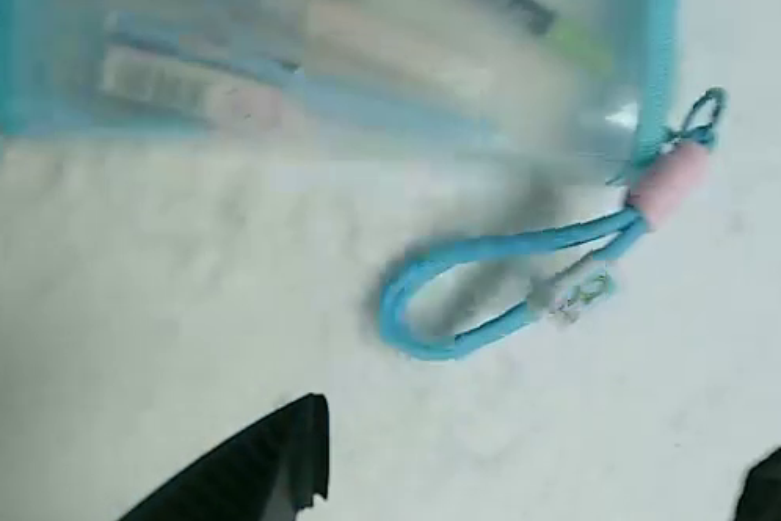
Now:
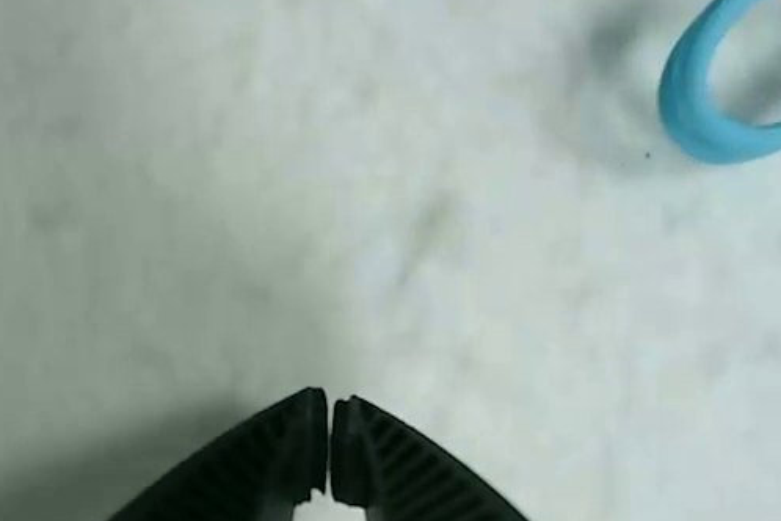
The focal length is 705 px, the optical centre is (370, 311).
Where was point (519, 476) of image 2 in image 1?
out of view
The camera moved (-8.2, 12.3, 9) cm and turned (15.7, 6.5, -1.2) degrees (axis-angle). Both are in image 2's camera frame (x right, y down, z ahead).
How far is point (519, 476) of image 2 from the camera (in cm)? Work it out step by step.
Same point in image 1: out of view, so can't triangulate
Depth by eye ≈ 15.6 cm
